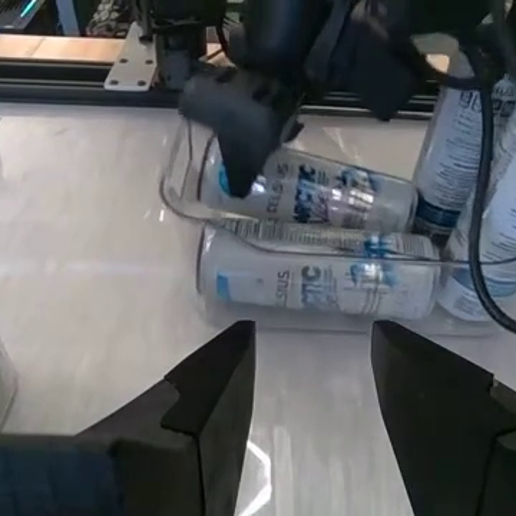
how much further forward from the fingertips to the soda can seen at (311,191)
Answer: ~21.3 centimetres.
